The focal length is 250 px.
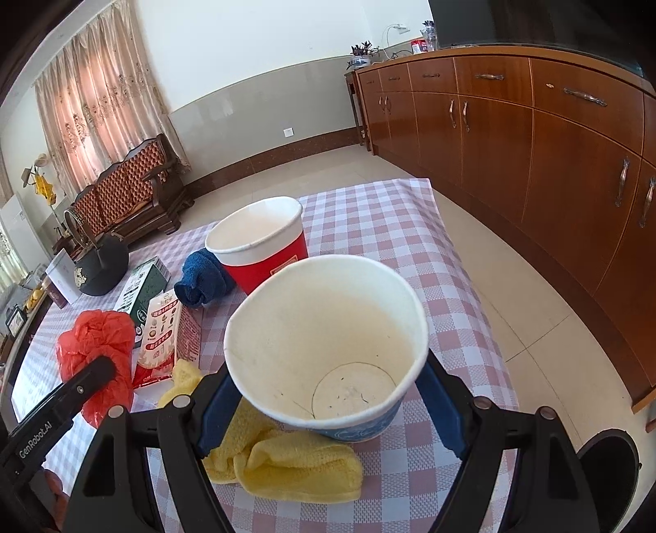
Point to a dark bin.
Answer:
(611,472)

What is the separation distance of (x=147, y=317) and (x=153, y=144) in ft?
8.146

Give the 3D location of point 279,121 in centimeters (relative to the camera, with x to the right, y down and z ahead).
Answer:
(-48.7, -152.6, 200.4)

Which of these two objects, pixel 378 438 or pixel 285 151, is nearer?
pixel 378 438

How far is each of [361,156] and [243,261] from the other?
210.7 centimetres

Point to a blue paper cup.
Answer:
(328, 340)

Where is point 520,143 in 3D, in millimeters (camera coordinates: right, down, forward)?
(610, -447, 544)

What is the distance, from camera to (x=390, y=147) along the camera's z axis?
154.6 cm

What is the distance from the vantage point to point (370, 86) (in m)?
1.356

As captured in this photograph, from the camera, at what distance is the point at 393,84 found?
1.090 meters

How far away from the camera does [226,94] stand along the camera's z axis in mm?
1686

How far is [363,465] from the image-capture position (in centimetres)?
10.8

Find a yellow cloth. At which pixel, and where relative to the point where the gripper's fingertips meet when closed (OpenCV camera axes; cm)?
[287, 459], offset (-2.2, 5.0, -3.0)

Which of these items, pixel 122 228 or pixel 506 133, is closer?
pixel 506 133

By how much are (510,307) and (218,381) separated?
2.656 feet

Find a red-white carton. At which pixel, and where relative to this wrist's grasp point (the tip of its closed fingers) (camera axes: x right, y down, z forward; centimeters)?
[164,332], offset (-14.1, 0.6, 4.7)

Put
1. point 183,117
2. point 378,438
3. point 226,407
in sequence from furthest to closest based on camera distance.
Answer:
point 183,117 > point 378,438 > point 226,407

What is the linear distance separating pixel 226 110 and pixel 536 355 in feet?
8.876

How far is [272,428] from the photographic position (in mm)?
118

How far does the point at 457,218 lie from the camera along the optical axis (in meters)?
1.009

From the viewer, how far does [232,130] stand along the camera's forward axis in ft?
6.404

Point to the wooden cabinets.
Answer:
(533,135)
